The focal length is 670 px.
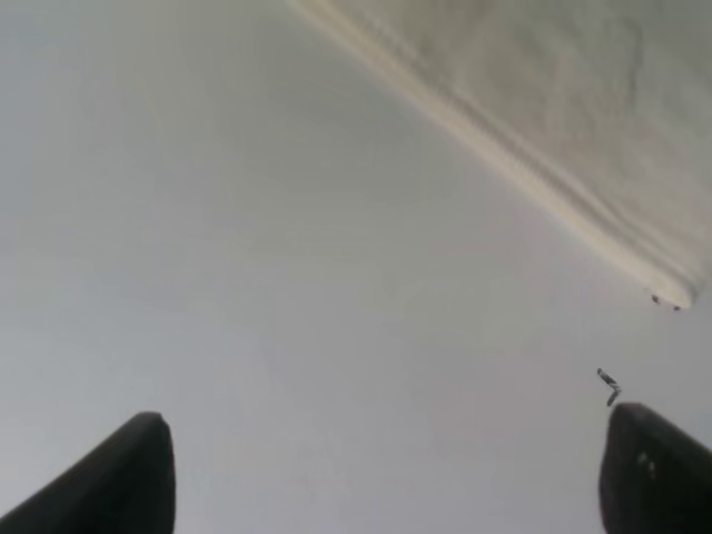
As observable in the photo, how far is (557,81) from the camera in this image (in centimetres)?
20.9

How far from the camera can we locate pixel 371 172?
0.656 feet

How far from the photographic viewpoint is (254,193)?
195 millimetres

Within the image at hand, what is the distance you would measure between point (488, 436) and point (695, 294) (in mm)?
85

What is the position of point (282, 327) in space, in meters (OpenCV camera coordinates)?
(-0.022, 0.019, 0.201)

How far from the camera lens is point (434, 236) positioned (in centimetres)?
20.6

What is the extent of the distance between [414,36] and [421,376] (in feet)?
0.334

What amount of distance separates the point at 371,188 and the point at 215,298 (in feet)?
0.183

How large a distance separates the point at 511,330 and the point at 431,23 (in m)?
0.096

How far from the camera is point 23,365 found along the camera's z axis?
18.9cm

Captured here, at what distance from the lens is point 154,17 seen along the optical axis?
18.5 centimetres

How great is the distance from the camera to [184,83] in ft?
0.617

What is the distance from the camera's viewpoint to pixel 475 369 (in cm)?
21.2

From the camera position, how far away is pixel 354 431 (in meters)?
0.208

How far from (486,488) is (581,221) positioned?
0.090 m

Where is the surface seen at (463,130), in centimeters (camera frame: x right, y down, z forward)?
(3.3, -4.1, 20.5)

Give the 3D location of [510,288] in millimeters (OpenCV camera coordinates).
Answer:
(49, 8, 212)

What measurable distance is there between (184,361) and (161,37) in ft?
0.297
